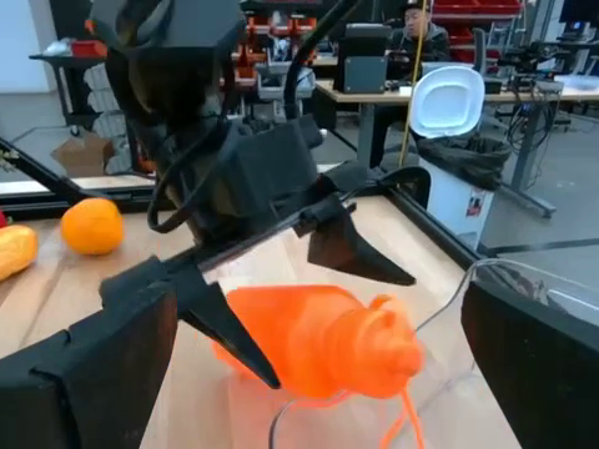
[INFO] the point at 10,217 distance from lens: 0.6 m
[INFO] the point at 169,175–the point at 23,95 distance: 5.1 m
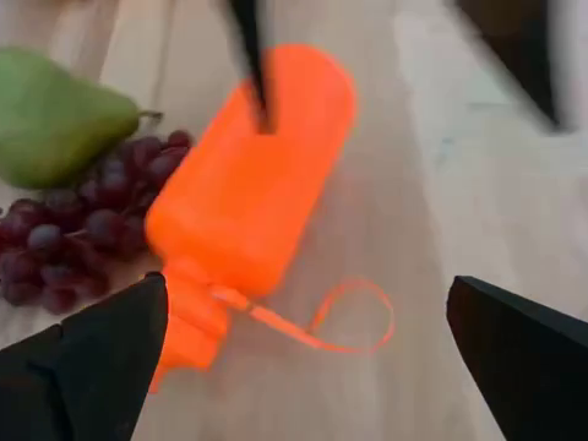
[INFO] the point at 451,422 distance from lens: 0.2 m
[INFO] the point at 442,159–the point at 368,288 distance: 0.1 m
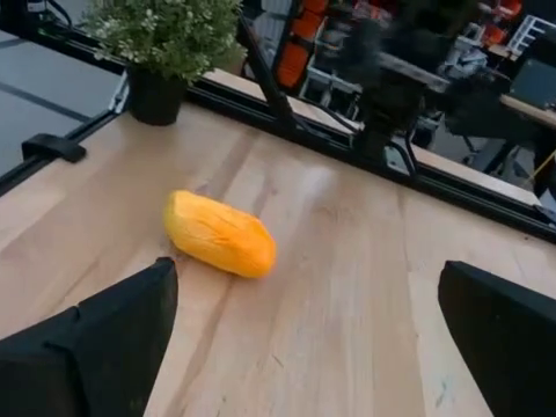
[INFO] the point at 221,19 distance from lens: 0.4 m
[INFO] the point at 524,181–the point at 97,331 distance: 2.4 m
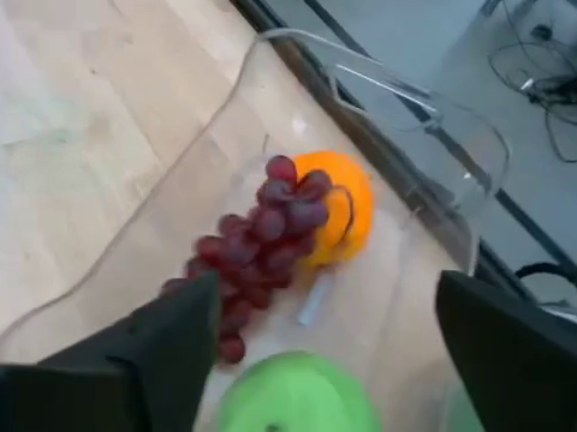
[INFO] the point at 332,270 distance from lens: 0.3 m
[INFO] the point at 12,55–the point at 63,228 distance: 0.2 m
